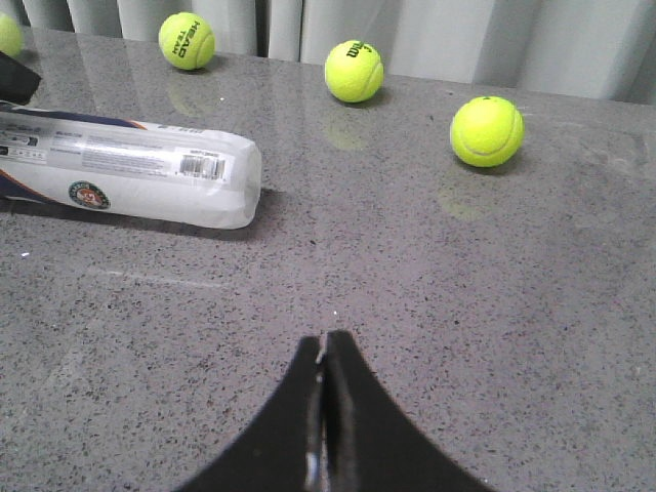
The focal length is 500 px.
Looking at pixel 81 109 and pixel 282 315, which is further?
pixel 81 109

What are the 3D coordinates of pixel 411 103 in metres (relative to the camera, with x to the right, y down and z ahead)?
(0.104, -0.157, 0.607)

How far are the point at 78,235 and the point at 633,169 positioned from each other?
52.0 centimetres

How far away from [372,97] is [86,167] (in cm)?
35.2

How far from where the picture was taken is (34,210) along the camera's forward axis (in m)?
0.411

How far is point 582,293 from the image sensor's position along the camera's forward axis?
371 mm

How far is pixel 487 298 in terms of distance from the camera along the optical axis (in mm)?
362

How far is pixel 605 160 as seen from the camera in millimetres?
525

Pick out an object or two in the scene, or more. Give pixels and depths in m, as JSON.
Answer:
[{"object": "grey speckled worktop", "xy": [461, 297], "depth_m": 0.361}]

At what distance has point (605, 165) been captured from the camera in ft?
1.700

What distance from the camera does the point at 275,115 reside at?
22.24 inches

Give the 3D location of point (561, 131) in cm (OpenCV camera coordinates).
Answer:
(26.5, -11.5, 56.9)

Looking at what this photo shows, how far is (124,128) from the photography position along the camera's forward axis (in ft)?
1.256

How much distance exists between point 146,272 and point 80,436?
0.406ft

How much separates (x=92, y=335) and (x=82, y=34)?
1.864 ft

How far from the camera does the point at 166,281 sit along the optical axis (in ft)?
1.175

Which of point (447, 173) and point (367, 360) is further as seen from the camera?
point (447, 173)

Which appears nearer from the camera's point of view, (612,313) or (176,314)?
(176,314)
